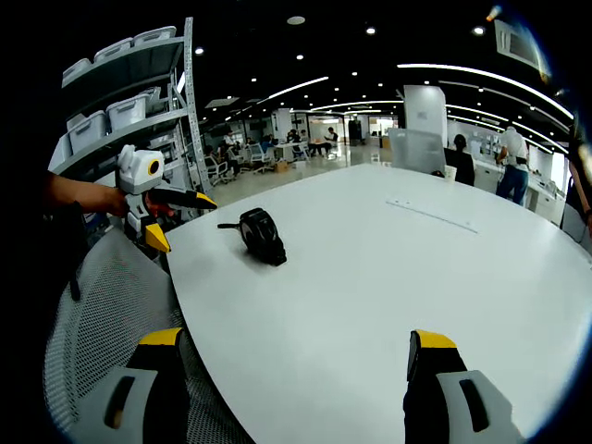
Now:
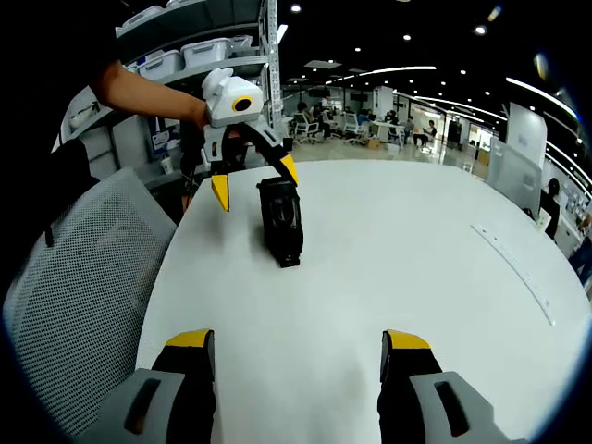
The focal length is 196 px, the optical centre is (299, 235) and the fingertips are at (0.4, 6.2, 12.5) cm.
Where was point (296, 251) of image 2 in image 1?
[282, 252]
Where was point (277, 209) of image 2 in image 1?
[262, 228]
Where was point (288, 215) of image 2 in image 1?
[272, 230]
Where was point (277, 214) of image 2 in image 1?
[264, 231]
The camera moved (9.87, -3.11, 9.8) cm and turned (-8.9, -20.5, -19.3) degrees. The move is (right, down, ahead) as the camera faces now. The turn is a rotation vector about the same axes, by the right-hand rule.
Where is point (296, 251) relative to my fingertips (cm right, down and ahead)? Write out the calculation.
Match in image 1: (282, 252)
Lens distortion: small
With the camera's turn undone = (282, 252) rotated by (8.9, 20.5, 19.3) degrees = (353, 227)
Disparity in x = 353 - 296 = 57 px
Pixels from centre = 353 - 299 = 54 px
Depth = (focal length * move right - pixels from centre * move ahead) / disparity = (196 * 9.87 - 54 * 9.8) / 57 = (1934.52 - 529.2) / 57 = 1405.32 / 57 = 24.7 cm
Right of the camera = (x - centre x) * depth / focal length = (296 - 299) * 24.7 / 196 = -0.4 cm
Down from the camera = (y - centre y) * depth / focal length = (251 - 235) * 24.7 / 196 = 2.0 cm
Offset = (right, down, depth) - fingertips = (-0.4, 2.0, 24.7) - (0.4, 6.2, 12.5) = (-0.8, -4.2, 12.2) cm
If I closed now, would that point be between the fingertips? no
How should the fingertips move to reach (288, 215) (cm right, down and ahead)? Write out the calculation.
Match in image 1: (272, 230)
Lens distortion: small
With the camera's turn undone = (272, 230) rotated by (8.9, 20.5, 19.3) degrees = (351, 202)
Disparity in x = 351 - 288 = 63 px
Pixels from centre = 351 - 299 = 52 px
Depth = (focal length * move right - pixels from centre * move ahead) / disparity = (196 * 9.87 - 52 * 9.8) / 63 = (1934.52 - 509.6) / 63 = 1424.92 / 63 = 22.6 cm
Right of the camera = (x - centre x) * depth / focal length = (288 - 299) * 22.6 / 196 = -1.3 cm
Down from the camera = (y - centre y) * depth / focal length = (215 - 235) * 22.6 / 196 = -2.3 cm
Offset = (right, down, depth) - fingertips = (-1.3, -2.3, 22.6) - (0.4, 6.2, 12.5) = (-1.7, -8.5, 10.1) cm
If I closed now, would that point be between the fingertips? no
